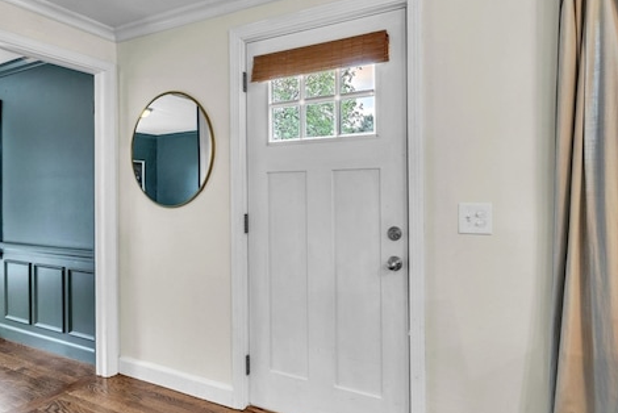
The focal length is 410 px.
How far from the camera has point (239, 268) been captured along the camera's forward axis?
7.97 feet

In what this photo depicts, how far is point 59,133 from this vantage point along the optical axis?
3.42 meters

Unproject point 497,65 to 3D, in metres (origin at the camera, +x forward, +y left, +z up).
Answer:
(1.71, -0.81, 0.60)

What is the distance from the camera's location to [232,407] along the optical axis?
8.12 ft

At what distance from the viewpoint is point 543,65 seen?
64.0 inches

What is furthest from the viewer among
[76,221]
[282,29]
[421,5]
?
[76,221]

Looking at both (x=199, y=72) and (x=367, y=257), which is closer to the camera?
(x=367, y=257)

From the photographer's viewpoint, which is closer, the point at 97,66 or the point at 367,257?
the point at 367,257

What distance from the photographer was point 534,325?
1668 mm

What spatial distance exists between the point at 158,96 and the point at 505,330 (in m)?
2.42

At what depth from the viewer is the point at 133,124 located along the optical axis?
288 centimetres

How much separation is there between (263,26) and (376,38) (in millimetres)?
686

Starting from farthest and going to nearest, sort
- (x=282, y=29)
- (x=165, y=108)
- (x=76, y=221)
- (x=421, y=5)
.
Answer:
1. (x=76, y=221)
2. (x=165, y=108)
3. (x=282, y=29)
4. (x=421, y=5)

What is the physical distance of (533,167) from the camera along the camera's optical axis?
1.66 meters

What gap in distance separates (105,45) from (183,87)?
746 mm

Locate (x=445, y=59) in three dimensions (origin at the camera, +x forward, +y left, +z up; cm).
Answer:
(182, -61, 66)

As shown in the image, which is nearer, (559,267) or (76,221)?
(559,267)

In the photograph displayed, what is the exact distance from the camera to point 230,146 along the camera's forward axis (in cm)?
244

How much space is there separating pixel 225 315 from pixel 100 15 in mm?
2036

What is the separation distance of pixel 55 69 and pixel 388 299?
3.18m

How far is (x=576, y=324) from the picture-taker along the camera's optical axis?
1.50 meters

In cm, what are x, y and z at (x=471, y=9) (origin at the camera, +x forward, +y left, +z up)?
(176, -71, 86)

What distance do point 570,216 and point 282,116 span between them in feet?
4.91
